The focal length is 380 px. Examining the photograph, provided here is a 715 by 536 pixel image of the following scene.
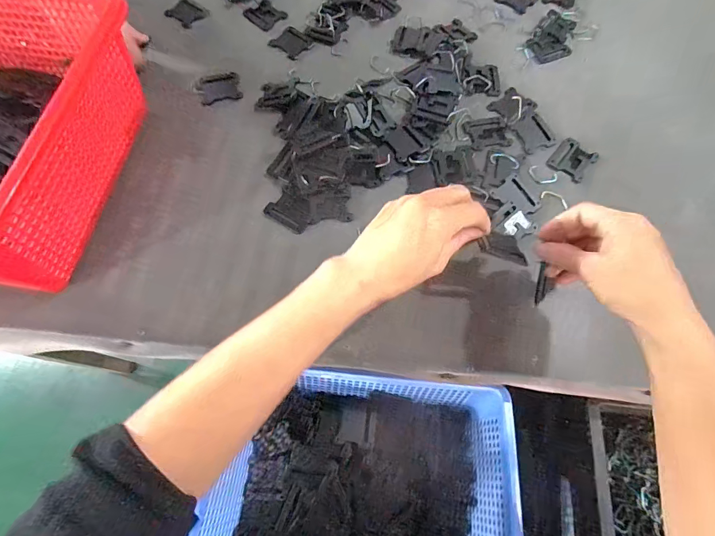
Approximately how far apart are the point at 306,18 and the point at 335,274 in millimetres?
455

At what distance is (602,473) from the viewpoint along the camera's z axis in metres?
0.377

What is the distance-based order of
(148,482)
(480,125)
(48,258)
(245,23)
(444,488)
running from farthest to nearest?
(245,23) → (480,125) → (444,488) → (48,258) → (148,482)

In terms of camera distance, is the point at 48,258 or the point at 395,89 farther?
the point at 395,89

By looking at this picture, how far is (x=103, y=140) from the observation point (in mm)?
387

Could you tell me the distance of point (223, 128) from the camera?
18.10 inches

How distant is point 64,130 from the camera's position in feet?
1.078

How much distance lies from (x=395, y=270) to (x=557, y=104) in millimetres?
373

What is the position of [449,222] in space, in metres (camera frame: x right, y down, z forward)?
(0.067, -0.033, 0.273)

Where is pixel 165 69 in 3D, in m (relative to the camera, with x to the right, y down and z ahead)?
(-0.252, -0.260, 0.495)

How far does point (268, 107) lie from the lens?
477mm

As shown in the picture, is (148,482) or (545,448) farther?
(545,448)

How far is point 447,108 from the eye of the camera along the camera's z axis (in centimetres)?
46.9

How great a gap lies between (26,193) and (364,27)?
1.488ft

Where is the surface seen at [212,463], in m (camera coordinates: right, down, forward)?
(-0.097, 0.131, 0.253)

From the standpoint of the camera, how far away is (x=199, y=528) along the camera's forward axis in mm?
344

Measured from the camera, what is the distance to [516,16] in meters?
0.547

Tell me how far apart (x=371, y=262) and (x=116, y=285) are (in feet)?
0.915

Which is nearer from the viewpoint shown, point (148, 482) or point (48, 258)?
point (148, 482)

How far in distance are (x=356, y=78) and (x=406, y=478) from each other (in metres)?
0.495

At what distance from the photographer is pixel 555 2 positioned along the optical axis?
560mm

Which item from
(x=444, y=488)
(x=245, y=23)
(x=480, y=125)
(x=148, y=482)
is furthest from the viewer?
(x=245, y=23)

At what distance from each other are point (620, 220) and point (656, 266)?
42 mm
